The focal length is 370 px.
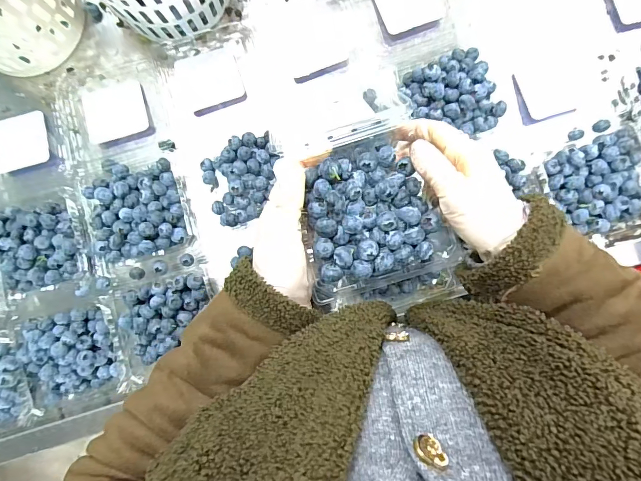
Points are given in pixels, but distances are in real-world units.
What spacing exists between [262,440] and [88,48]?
19.48 inches

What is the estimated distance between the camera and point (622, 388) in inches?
7.07

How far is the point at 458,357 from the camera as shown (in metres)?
0.210

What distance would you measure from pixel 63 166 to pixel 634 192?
2.086 feet

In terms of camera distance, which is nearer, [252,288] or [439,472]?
[439,472]

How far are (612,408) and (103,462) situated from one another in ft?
1.068

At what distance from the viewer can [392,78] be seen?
0.418 meters

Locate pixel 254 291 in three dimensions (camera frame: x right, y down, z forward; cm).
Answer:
(-4.7, 3.6, 26.1)

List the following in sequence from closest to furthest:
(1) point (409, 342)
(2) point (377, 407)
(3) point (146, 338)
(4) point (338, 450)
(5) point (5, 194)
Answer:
(4) point (338, 450) → (2) point (377, 407) → (1) point (409, 342) → (3) point (146, 338) → (5) point (5, 194)

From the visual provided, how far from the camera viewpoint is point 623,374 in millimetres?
191

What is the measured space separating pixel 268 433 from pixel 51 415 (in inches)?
15.00

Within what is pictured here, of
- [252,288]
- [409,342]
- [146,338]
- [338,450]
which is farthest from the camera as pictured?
[146,338]

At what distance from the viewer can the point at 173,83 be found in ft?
1.434

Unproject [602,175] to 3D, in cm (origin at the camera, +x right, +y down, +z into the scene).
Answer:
(29.8, -6.9, 38.7)

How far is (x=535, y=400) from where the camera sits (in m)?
0.178

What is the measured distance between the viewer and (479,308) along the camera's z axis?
26.4 centimetres

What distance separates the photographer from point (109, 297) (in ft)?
1.356

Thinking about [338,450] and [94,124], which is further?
[94,124]

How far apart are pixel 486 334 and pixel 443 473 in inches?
3.60

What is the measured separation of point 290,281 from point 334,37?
0.321 m

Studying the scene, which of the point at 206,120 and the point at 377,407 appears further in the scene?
the point at 206,120

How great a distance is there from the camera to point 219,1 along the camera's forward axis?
16.31 inches

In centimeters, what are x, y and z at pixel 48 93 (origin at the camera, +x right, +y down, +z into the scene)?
(-32.7, -17.7, 44.1)
